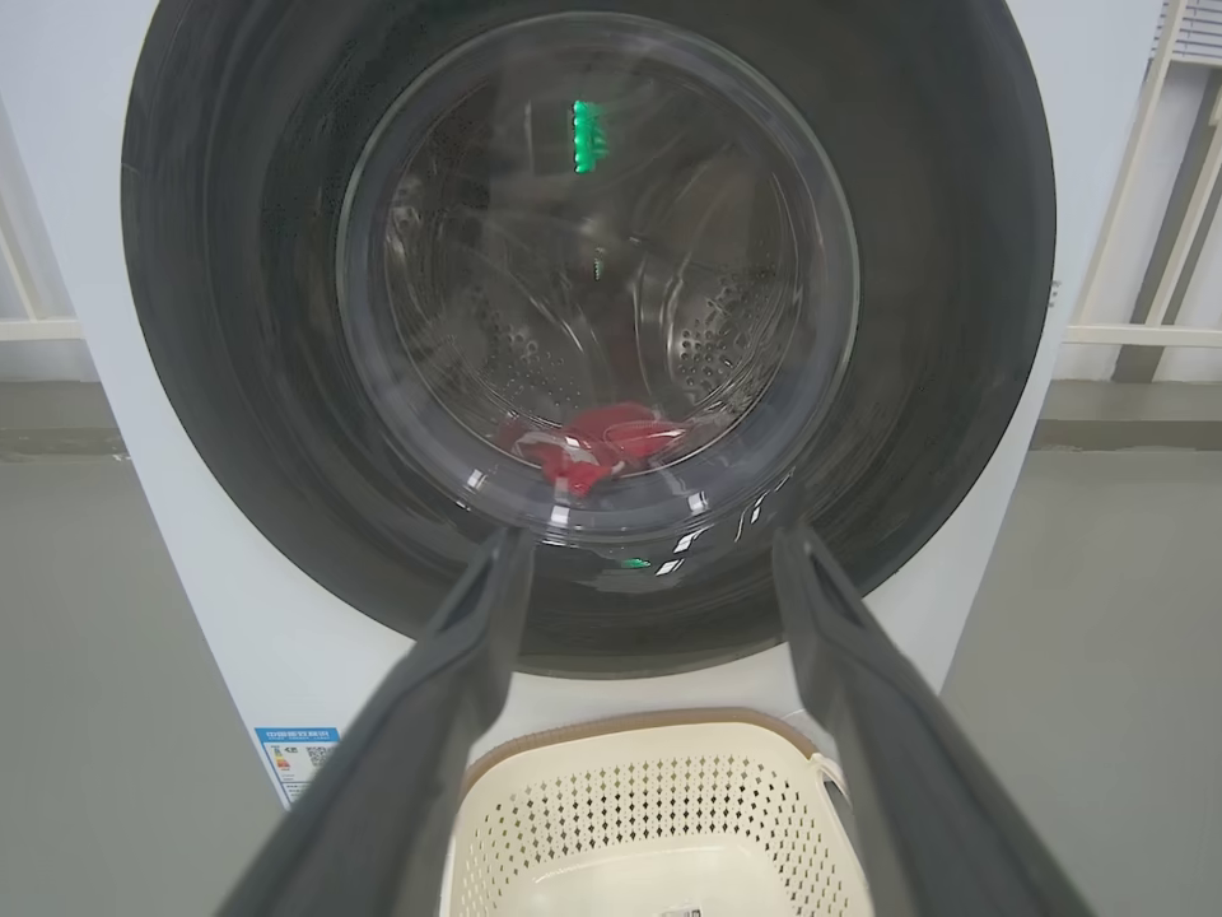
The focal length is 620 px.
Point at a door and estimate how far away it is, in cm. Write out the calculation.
Location: (219, 320)
Endpoints: (145, 338), (1035, 338)
Size in pixels = 1035 - 145 = 890 px
Actual size: about 48.5 cm
Depth = focal length * actual size / size in pixels = 620 * 48.5 / 890 = 33.8 cm
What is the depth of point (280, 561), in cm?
43.5
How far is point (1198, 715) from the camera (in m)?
0.720
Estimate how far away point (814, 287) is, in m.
0.396
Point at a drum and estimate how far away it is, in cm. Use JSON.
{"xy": [609, 324], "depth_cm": 44.2}
